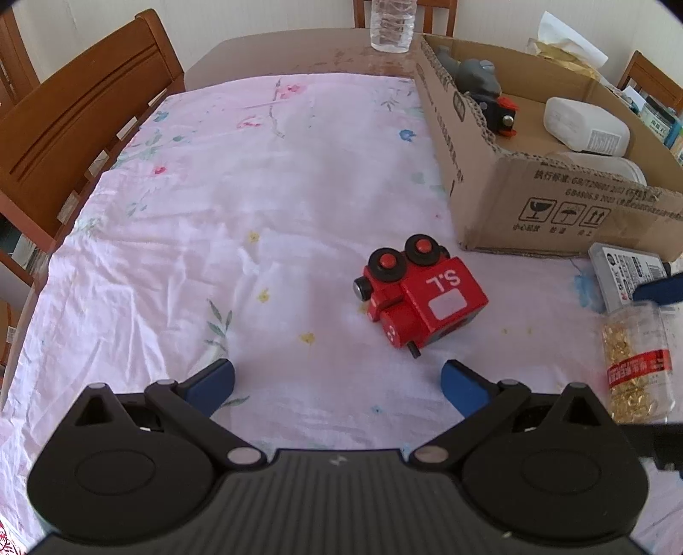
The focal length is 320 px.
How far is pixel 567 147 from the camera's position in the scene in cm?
23.0

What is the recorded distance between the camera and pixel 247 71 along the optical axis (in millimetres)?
354

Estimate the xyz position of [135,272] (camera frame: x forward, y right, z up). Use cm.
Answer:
(18.1, -13.4, 1.0)

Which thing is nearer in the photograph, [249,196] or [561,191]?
[561,191]

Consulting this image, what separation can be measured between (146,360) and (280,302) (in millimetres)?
85

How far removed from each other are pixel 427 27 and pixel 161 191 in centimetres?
116.9

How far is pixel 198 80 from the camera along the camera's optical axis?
35.7 centimetres

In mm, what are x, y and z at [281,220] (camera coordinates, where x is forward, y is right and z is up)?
(197, -35, 42)

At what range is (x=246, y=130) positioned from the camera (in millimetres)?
257

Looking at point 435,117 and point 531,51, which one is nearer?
point 435,117

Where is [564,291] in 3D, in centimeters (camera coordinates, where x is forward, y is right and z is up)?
(17.1, 14.9, -0.3)

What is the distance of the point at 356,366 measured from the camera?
0.15 meters

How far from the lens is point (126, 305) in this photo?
0.17 meters

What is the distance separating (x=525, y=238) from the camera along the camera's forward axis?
0.557ft

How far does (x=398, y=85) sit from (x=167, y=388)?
14.10 inches

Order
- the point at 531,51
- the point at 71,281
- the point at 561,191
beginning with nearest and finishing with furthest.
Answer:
the point at 561,191 < the point at 71,281 < the point at 531,51

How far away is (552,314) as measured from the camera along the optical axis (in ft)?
0.54

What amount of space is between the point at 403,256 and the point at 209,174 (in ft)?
0.56

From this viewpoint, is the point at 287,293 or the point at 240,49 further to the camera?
the point at 240,49

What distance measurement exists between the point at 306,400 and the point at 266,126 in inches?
9.32

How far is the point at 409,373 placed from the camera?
151mm

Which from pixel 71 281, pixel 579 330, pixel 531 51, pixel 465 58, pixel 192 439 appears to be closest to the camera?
pixel 192 439

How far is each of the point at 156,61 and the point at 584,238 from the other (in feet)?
1.95
